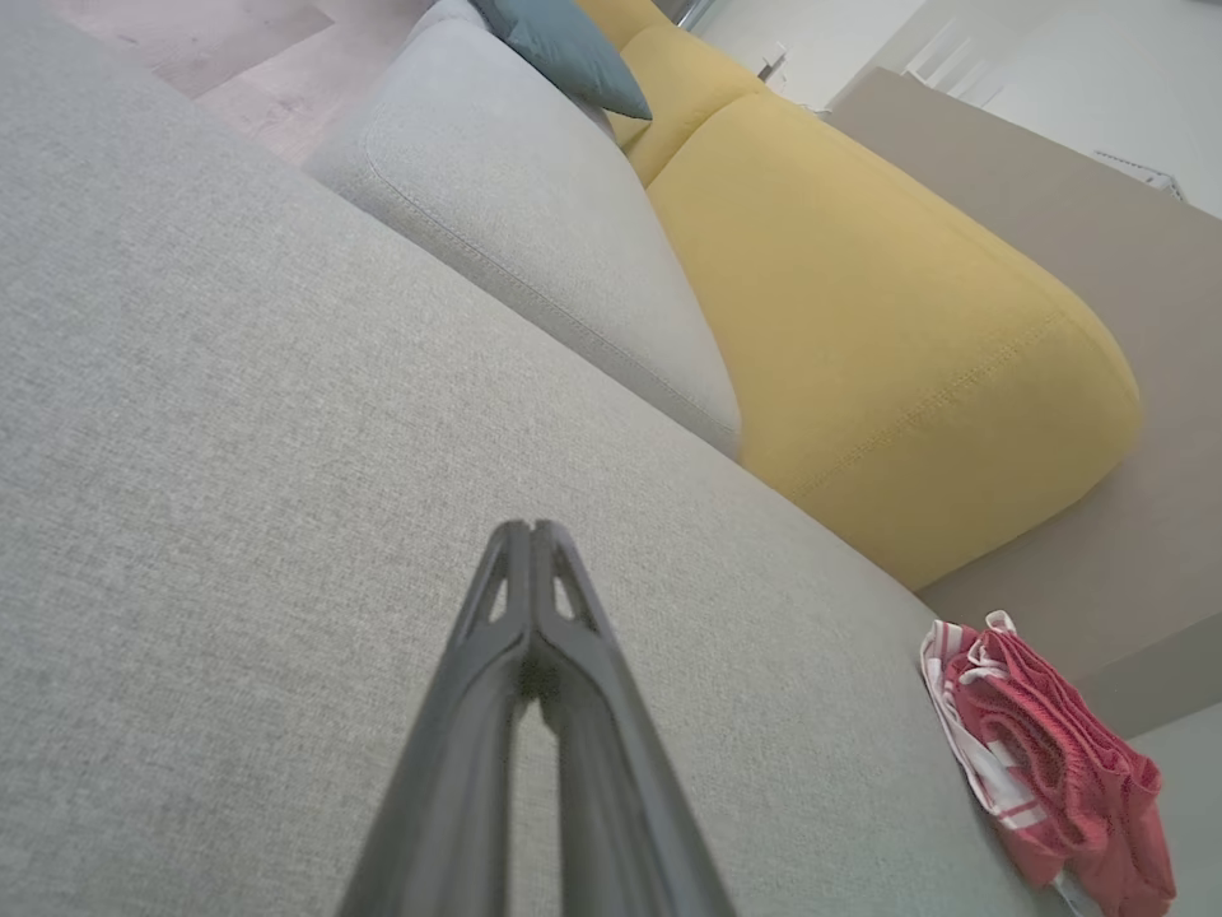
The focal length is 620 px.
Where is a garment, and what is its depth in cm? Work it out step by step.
Position in the image: (1063, 785)
Edge pixels: (983, 806), (1111, 732)
Size in pixels = √((1111 − 983)² + (806 − 732)²) = 148 px
Real size ≈ 8.7 cm
Depth = focal length × real size ÷ size in pixels = 620 × 8.7 ÷ 148 = 36.4 cm
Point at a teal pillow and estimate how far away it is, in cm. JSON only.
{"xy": [554, 52], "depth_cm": 142.0}
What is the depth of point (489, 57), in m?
1.089
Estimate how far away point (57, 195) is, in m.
0.227
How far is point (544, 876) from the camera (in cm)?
18.1
